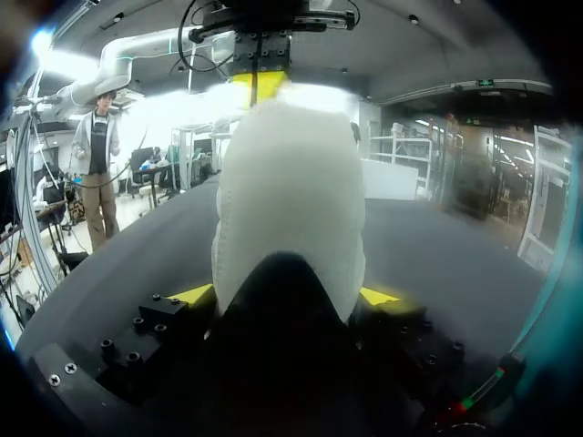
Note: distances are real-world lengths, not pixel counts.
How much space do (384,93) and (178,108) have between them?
5039 millimetres

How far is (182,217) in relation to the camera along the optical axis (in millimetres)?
293

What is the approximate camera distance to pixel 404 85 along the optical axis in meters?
2.88

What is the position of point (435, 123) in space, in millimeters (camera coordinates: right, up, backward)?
(2612, 1688, -2230)

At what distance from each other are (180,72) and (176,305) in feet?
17.95

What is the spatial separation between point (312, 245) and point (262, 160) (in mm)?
33

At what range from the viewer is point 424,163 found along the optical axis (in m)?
2.81

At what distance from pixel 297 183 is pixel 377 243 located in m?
0.20

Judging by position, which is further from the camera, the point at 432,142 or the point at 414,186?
the point at 432,142

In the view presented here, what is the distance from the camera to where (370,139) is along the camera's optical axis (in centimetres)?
461.8

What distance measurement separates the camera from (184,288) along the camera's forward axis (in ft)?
0.44

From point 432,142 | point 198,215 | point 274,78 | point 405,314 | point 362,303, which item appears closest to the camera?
point 405,314

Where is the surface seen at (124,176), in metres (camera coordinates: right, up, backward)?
(-3.961, 1.105, -3.424)

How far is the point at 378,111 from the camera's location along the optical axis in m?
4.40

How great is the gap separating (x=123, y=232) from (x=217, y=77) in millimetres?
4960

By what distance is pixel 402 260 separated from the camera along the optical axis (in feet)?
0.59

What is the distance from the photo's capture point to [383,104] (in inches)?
162.66

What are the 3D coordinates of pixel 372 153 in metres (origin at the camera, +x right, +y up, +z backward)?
(2.413, 1.870, -4.710)

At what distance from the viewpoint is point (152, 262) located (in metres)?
0.16

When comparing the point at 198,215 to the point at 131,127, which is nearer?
the point at 198,215

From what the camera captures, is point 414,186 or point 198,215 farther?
point 414,186

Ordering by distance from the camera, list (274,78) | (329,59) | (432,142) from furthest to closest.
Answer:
(329,59) → (432,142) → (274,78)

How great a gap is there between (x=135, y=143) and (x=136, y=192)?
3.912 feet
